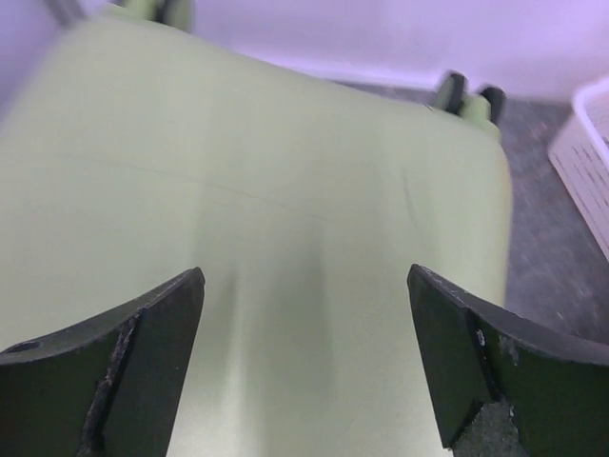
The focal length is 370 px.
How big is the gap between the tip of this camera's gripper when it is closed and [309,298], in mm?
68

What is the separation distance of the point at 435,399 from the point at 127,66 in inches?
10.37

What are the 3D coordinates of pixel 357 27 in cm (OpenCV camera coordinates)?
(6.2, -26.5, 48.3)

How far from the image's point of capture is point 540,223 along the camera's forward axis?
0.517 meters

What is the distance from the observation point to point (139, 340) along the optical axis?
0.306 feet

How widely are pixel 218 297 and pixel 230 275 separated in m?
0.014

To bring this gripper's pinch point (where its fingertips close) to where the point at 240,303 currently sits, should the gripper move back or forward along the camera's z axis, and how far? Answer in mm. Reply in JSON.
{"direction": "forward", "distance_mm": 59}

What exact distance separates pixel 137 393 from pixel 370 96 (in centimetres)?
23.8

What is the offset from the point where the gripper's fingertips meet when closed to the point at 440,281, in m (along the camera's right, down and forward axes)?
(0.045, -0.002, -0.026)

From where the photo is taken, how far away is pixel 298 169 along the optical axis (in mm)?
239

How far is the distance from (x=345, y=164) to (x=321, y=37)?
0.335 meters

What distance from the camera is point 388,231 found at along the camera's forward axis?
0.765ft

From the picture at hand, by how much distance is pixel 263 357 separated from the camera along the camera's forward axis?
20.1 centimetres

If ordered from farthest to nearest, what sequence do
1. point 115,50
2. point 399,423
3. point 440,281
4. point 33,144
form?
point 115,50 → point 33,144 → point 399,423 → point 440,281

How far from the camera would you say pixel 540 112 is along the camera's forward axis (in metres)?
0.577

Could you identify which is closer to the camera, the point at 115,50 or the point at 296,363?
the point at 296,363

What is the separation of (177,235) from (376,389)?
14.2 centimetres

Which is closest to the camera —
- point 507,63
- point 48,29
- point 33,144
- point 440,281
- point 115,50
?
point 440,281

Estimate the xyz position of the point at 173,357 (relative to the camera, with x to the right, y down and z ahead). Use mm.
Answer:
(-43, 40, 116)

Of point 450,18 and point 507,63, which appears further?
point 507,63

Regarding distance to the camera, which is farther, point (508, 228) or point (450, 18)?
point (450, 18)

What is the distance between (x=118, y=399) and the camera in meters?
0.083

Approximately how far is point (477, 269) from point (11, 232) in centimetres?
27.1

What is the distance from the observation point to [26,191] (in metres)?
0.210

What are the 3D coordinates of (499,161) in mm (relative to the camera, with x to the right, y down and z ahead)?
(134, -49, 263)

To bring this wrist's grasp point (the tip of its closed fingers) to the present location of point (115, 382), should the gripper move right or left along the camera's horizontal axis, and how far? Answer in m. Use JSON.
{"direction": "left", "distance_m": 0.041}

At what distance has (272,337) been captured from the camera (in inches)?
8.08
